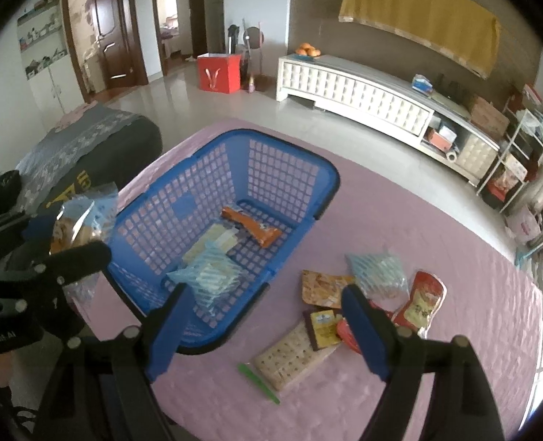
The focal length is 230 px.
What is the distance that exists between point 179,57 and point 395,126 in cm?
385.3

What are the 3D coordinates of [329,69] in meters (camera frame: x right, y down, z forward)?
(0.410, -1.052, 1.258)

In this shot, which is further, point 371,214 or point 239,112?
point 239,112

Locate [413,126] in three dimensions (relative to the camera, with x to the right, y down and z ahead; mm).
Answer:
(986, -657, 1227)

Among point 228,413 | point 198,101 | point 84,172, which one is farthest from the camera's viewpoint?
point 198,101

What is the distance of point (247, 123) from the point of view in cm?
57.4

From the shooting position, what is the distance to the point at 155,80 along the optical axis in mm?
2230

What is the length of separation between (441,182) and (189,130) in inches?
69.61

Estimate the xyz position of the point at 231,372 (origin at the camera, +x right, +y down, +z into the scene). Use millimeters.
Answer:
(-49, 192, 231)

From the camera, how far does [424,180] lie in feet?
3.855

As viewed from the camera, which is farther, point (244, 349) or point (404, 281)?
point (404, 281)

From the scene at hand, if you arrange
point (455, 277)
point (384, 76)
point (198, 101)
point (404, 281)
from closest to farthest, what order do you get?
point (404, 281)
point (455, 277)
point (384, 76)
point (198, 101)

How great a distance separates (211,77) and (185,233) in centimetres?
191.3

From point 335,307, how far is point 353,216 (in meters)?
0.181

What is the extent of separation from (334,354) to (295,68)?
1.727 meters

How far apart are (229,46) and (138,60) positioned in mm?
1300

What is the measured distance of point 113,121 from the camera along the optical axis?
0.640m

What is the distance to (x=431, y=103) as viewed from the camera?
1.025 m

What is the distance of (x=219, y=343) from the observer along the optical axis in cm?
14.7

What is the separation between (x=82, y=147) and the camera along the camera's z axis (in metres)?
0.527

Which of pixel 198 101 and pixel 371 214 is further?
pixel 198 101

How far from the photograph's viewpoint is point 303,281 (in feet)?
0.982

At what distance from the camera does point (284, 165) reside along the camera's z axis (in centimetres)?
31.3
